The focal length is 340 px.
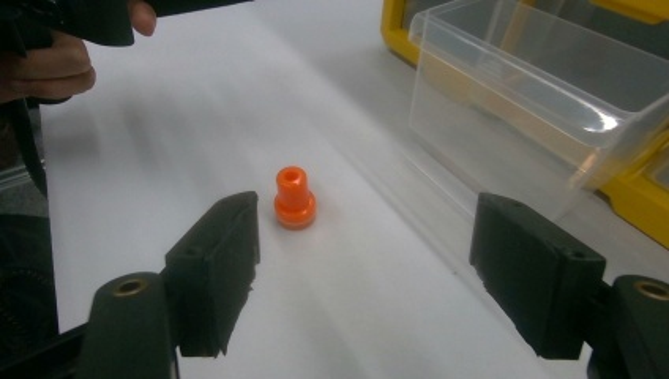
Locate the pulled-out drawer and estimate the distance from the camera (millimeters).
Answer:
(553,95), 143 millimeters

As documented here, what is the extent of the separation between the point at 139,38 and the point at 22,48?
220mm

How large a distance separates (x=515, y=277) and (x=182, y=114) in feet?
0.941

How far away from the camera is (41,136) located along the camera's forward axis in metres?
0.283

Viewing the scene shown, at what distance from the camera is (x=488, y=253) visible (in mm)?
92

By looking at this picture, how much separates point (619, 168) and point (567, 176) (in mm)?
70

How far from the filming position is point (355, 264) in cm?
20.0

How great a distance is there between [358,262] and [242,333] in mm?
73

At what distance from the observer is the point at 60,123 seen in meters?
0.282

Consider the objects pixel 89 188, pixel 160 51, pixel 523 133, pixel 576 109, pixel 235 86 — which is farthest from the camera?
pixel 160 51

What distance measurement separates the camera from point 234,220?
0.265ft

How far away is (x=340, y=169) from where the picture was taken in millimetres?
253

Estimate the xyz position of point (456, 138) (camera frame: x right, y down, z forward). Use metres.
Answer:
(0.077, -0.032, 0.214)

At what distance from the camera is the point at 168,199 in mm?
231

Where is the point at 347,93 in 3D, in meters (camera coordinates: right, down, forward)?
(0.013, -0.089, 0.319)

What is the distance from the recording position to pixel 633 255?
20.9 cm

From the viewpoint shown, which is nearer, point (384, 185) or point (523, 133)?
point (523, 133)

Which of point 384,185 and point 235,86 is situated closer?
point 384,185
